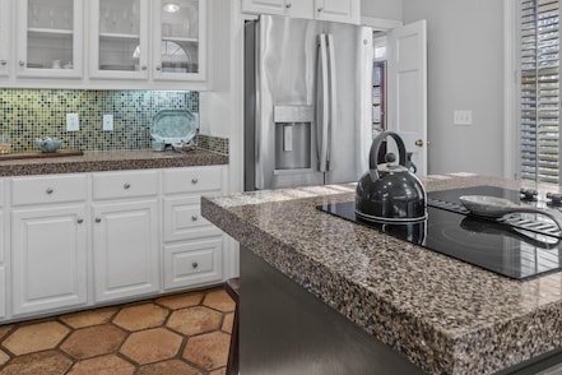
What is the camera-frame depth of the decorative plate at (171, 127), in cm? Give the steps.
Opposite edges: (150, 127), (197, 127)
Physical span parallel to the image plane ≈ 35.4 cm
Span in pixels = 197 - 150 = 47 px
Focal length ≈ 440 px
Distance from the camera = focal length * physical span / span in pixels = 440 * 35.4 / 47 = 331.4 cm
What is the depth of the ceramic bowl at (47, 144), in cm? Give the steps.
Opposite edges: (35, 144), (62, 144)
Physical span parallel to the image plane ≈ 17.8 cm
Span in pixels = 62 - 35 = 27 px
Distance from the camera = focal length * physical span / span in pixels = 440 * 17.8 / 27 = 290.1 cm
